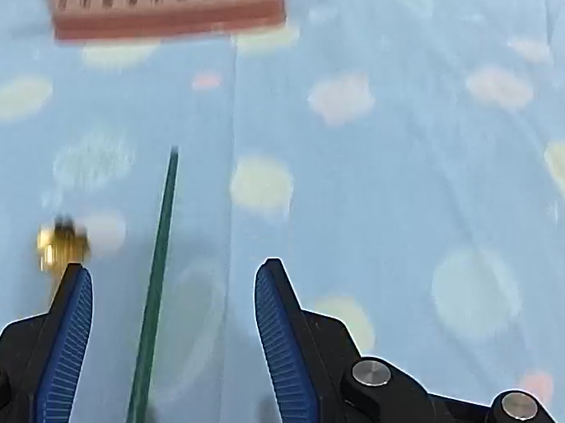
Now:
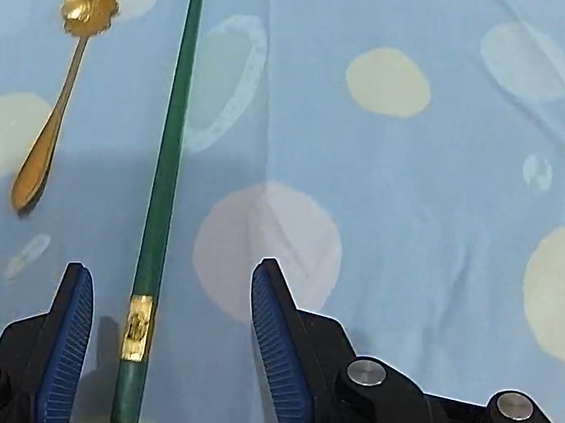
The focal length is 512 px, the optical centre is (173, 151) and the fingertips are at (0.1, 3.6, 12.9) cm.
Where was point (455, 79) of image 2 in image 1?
[402, 329]
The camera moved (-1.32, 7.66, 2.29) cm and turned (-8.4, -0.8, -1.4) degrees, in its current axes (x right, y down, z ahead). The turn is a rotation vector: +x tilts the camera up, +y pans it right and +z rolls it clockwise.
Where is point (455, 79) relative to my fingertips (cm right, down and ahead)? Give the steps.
Match in image 1: (402, 329)
Lens distortion: too large to triangulate
Estimated depth ≈ 18.0 cm
Right of the camera ≈ 11.3 cm
Down from the camera ≈ -2.9 cm
Offset = (right, down, depth) - fingertips = (11.3, -2.9, 18.0) - (0.1, 3.6, 12.9) = (11.2, -6.5, 5.1) cm
Is that point where the fingertips would close? no
